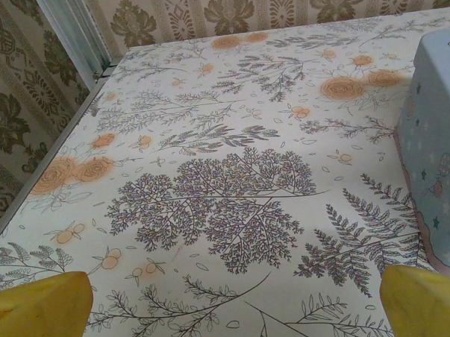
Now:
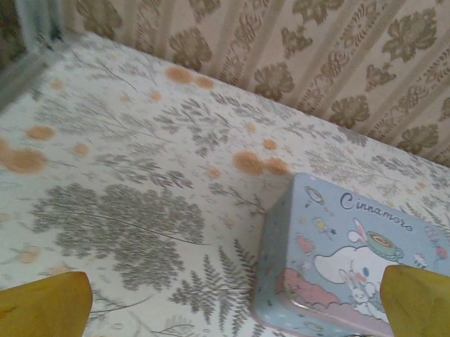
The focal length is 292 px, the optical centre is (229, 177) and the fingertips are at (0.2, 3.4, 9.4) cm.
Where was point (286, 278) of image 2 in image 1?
out of view
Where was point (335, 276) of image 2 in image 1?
out of view
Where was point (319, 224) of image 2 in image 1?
out of view
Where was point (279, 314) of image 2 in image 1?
out of view
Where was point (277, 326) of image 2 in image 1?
out of view
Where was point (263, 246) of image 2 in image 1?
[409, 167]
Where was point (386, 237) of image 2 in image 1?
out of view
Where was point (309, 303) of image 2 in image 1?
out of view
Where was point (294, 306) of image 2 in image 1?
out of view
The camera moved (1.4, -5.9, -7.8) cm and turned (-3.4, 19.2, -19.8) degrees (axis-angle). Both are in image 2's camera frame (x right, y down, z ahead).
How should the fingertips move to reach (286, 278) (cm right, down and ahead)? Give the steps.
In image 1: out of view, so can't triangulate
Estimated depth ≈ 21.2 cm
Right of the camera = (x − centre x) × depth ÷ focal length = (286 − 229) × 21.2 ÷ 292 = 4.1 cm
Down from the camera = (y − centre y) × depth ÷ focal length = (278 − 177) × 21.2 ÷ 292 = 7.3 cm
From the fingertips = (right, down, depth) − fingertips = (4.1, 7.3, 21.2) − (0.2, 3.4, 9.4) = (3.9, 3.9, 11.8) cm
Between the fingers? no
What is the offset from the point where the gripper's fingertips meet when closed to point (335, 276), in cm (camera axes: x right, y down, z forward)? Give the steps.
In image 1: out of view, so can't triangulate
Estimated depth ≈ 22.6 cm
Right of the camera ≈ 8.3 cm
Down from the camera ≈ 7.8 cm
From the fingertips = (right, down, depth) − fingertips = (8.3, 7.8, 22.6) − (0.2, 3.4, 9.4) = (8.1, 4.4, 13.2) cm
Between the fingers? no
